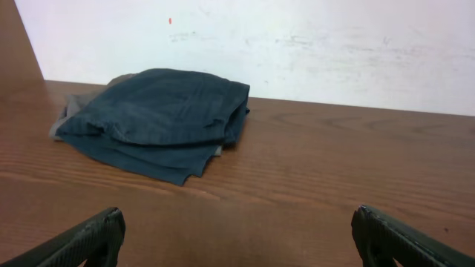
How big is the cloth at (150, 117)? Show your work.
Real size ≈ 24.4 cm
Edge pixels: (90, 100), (236, 141)
Size in the image = √((236 − 90)² + (141 − 100)²) = 152 px
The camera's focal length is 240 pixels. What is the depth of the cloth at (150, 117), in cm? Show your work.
Distance = focal length × real size ÷ size in the image = 240 × 24.4 ÷ 152 = 38.5 cm
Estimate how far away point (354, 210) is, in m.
0.313
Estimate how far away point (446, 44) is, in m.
0.506
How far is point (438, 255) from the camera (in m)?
0.061
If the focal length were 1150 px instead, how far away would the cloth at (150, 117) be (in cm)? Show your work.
Distance = focal length × real size ÷ size in the image = 1150 × 24.4 ÷ 152 = 184.6 cm
